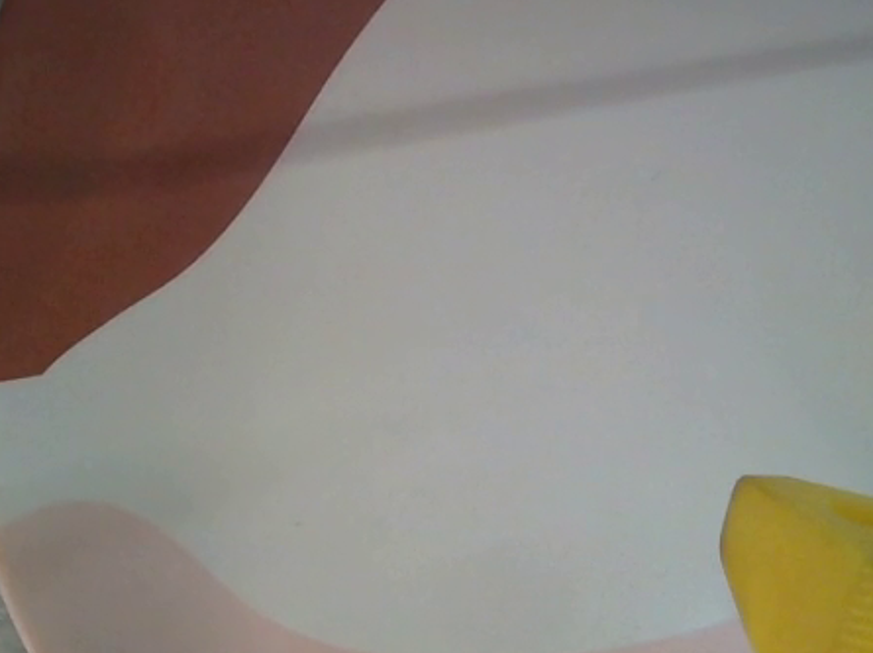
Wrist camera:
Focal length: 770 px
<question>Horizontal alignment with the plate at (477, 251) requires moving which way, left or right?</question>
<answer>right</answer>
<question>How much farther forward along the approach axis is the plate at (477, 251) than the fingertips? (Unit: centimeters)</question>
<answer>5.8</answer>
